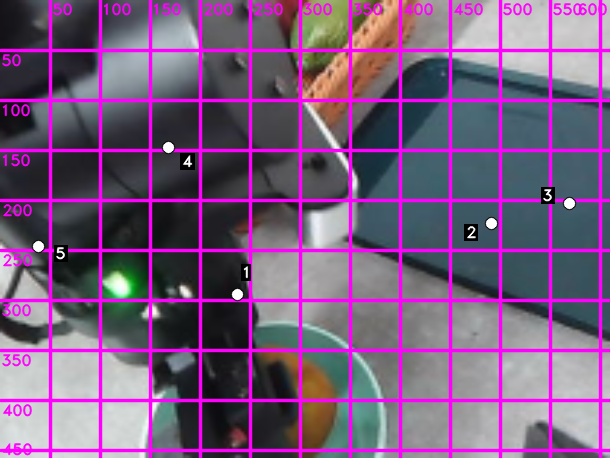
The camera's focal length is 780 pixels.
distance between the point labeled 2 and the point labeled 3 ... 43 millimeters.
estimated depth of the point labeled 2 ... 466 millimeters.
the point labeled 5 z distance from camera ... 248 millimeters.
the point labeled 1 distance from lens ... 300 millimeters.
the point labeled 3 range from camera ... 461 millimeters.
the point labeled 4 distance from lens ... 216 millimeters.
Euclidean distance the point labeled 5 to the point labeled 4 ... 65 millimeters.
